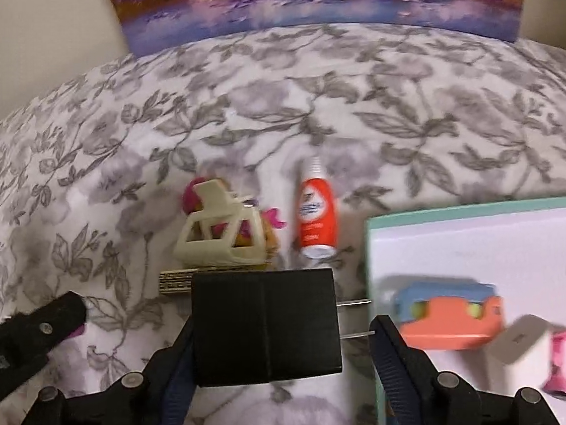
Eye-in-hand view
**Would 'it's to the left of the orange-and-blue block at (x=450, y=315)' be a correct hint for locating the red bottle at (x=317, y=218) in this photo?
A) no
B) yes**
B

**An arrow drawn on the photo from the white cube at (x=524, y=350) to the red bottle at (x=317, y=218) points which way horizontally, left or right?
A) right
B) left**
B

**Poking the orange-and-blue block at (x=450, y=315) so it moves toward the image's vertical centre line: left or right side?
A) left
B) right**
B

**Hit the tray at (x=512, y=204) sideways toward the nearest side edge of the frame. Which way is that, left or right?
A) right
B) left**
A

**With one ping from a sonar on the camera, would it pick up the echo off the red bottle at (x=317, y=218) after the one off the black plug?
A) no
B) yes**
B

